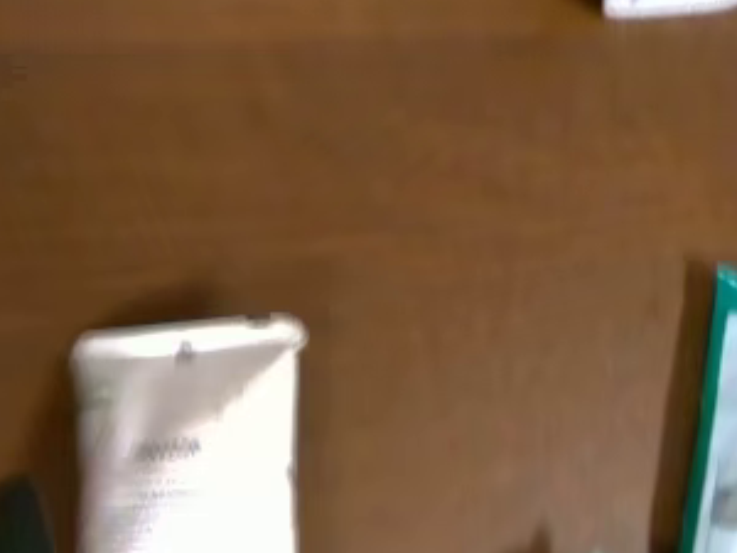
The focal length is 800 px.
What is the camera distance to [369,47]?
0.325m

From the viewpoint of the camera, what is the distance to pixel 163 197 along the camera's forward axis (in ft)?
0.974

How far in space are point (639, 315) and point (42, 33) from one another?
0.259 m

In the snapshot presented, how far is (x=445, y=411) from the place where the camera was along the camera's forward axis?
0.307 metres

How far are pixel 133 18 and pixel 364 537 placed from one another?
0.210 meters

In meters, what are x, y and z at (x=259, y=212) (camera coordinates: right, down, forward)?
(-0.040, -0.024, 0.304)

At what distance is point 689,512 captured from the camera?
1.026ft

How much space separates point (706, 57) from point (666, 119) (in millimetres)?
43

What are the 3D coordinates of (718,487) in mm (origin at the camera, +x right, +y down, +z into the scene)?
(140, 84, 310)

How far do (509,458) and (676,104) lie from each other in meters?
0.180

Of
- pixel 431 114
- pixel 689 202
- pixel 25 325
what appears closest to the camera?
pixel 25 325

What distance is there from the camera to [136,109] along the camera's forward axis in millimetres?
300

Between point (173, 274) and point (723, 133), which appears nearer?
point (173, 274)

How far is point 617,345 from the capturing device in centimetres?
32.8

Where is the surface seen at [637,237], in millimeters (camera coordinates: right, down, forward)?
(118, -17, 339)

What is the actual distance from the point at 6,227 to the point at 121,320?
0.050 metres

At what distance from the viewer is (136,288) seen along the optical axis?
0.950 feet

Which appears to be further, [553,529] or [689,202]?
[689,202]

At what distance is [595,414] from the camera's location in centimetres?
32.1

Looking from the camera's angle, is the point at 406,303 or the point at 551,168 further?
the point at 551,168

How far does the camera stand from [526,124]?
336mm

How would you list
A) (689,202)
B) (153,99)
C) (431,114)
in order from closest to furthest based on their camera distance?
(153,99) → (431,114) → (689,202)

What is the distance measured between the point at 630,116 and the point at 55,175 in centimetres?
23.8
